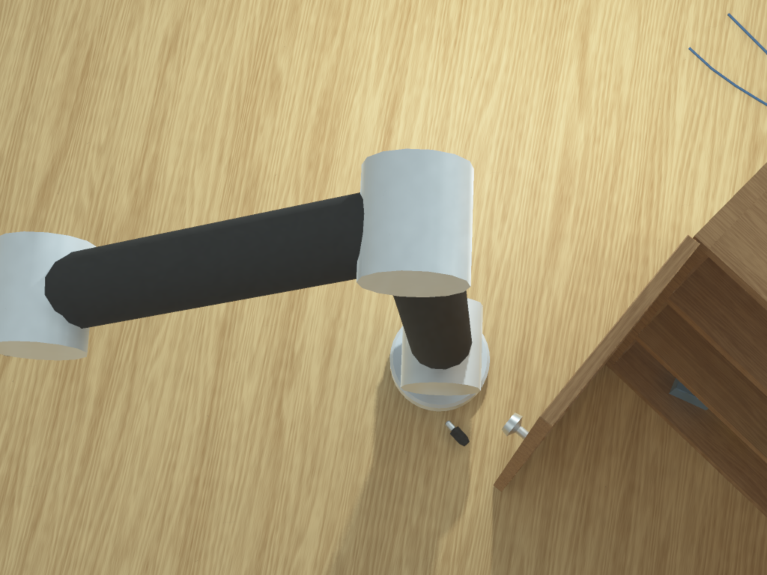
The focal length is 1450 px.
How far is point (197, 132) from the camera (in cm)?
200.9
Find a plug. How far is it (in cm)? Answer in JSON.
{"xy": [457, 433], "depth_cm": 189.6}
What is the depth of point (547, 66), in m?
2.028
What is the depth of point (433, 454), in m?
1.905
